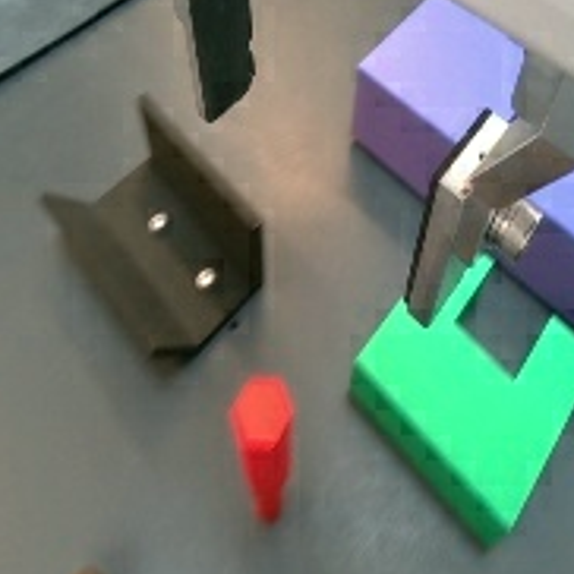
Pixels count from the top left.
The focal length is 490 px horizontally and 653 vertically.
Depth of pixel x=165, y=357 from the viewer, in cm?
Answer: I'd say 31 cm.
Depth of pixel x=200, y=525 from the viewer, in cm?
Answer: I'd say 27 cm.
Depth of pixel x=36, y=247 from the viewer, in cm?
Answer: I'd say 34 cm.
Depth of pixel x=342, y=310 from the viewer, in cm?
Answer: I'd say 32 cm.
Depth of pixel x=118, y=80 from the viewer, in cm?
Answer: I'd say 42 cm.
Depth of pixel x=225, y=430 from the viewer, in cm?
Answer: I'd say 29 cm.
